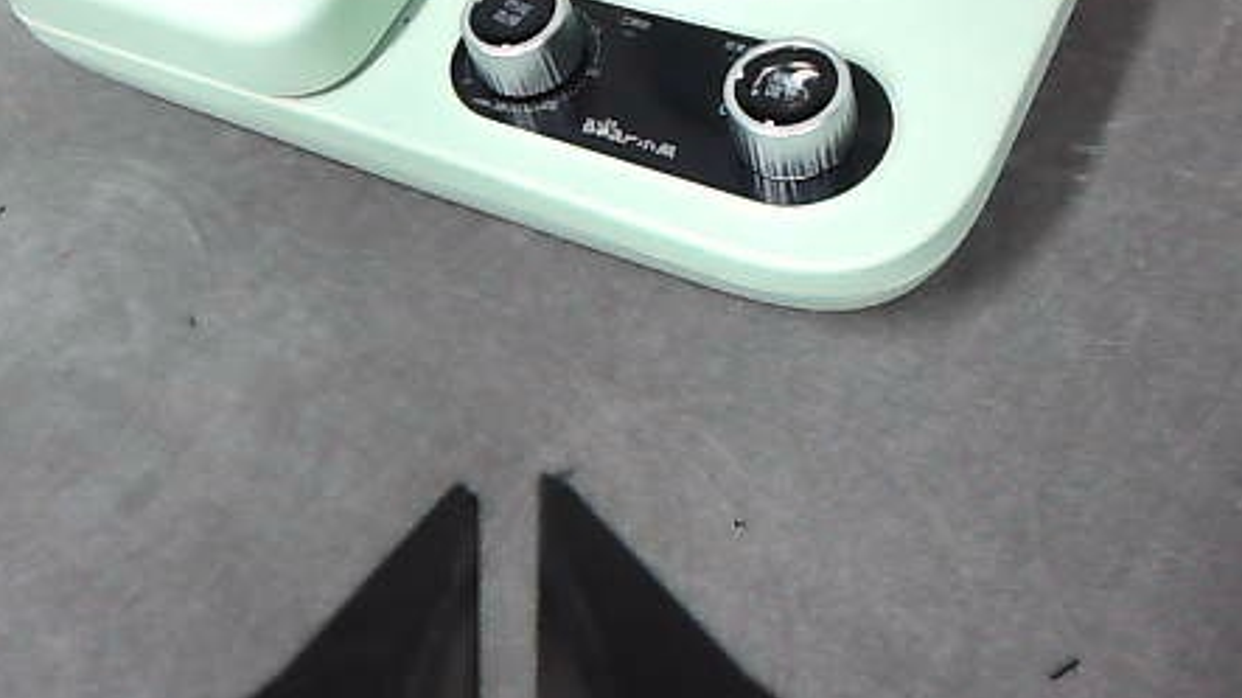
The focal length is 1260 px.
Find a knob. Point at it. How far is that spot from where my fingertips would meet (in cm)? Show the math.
Where the fingertips would meet: at (512, 526), depth ≈ 12.3 cm
Knob: at (520, 29), depth ≈ 36.6 cm
Ahead = object depth - fingertip depth = 36.6 - 12.3 = 24.3 cm
Right of the fingertips ≈ 0.4 cm
Down from the fingertips ≈ -8.6 cm
Straight-line distance = sqrt(ahead^2 + right^2 + down^2) = sqrt(24.3^2 + 0.4^2 + (-8.6)^2) = 25.8 cm
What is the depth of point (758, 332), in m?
0.375
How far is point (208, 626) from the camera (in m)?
0.374
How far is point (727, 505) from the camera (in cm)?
35.0
